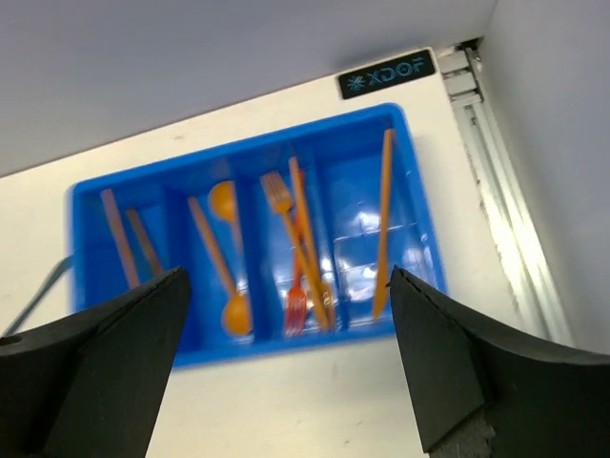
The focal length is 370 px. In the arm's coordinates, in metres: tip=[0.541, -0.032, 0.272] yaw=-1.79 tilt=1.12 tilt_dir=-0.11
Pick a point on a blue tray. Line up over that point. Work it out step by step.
Blue tray: pixel (337, 150)
Where the gripper would land: (351, 302)
Error right in the picture ≈ -0.008 m
Error up in the picture ≈ 0.157 m
Picture right, in the arm's axes = (cos(yaw), sin(yaw)) = (cos(-1.79), sin(-1.79)) = (-0.217, -0.976)
Picture up, in the arm's axes = (-sin(yaw), cos(yaw)) = (0.976, -0.217)
Move = error right × picture right + error up × picture up = -0.008 × (-0.217, -0.976) + 0.157 × (0.976, -0.217) = (0.155, -0.026) m
Target = tip + move = (0.541, -0.032) + (0.155, -0.026) = (0.696, -0.058) m
Distance to move = √(0.155² + (-0.026)²) = 0.157 m
Already lined up (within 0.02 m)? 0.157 ≥ 0.02, so no
